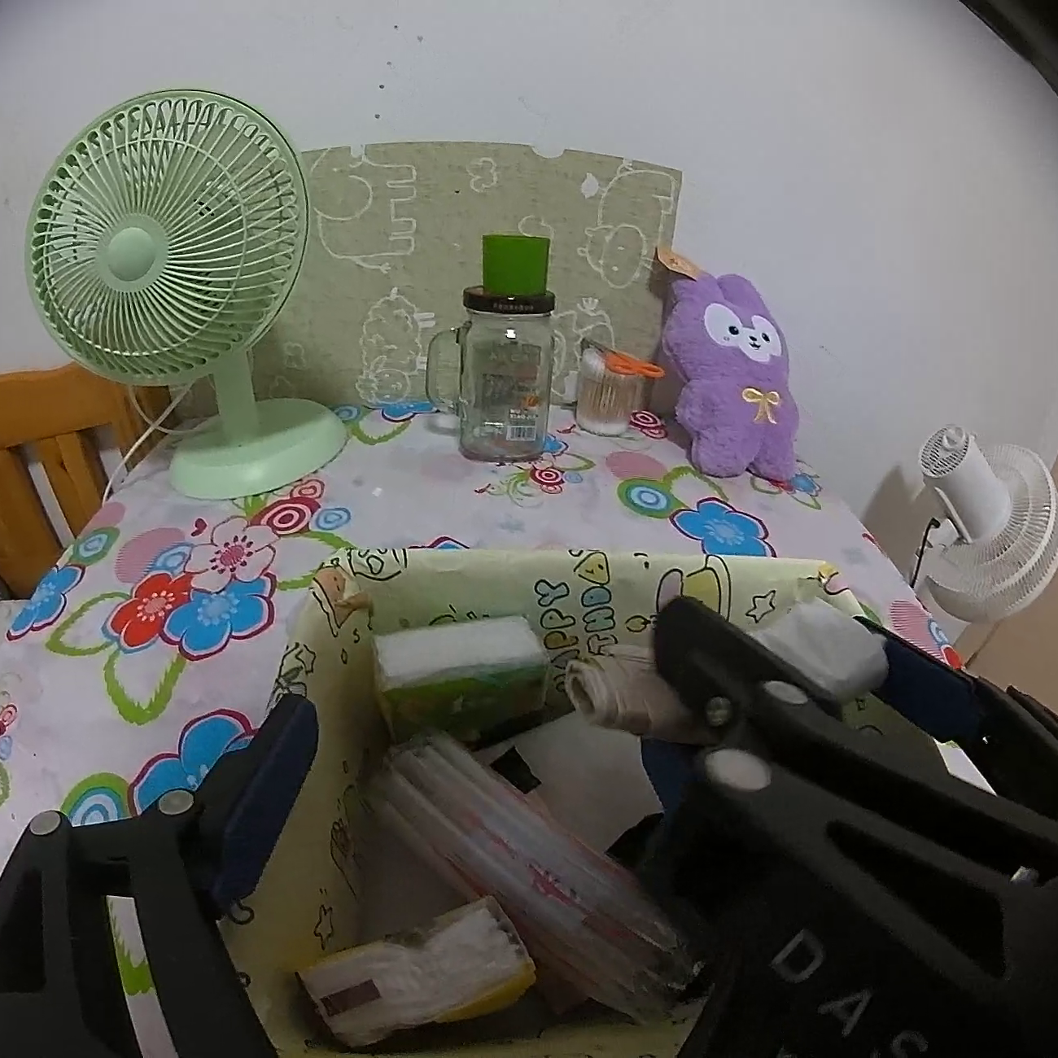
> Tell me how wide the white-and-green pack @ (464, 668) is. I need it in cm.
Just about 5.4 cm.
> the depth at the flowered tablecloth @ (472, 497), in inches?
Around 14.7 in.
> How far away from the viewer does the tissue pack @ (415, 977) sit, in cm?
7.9 cm or so.
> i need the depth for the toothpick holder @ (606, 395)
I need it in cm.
I'd say 44.1 cm.
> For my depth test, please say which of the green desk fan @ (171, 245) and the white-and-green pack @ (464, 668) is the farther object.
The more distant is the green desk fan.
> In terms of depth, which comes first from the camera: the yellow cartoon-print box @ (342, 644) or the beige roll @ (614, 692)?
The beige roll is nearer.
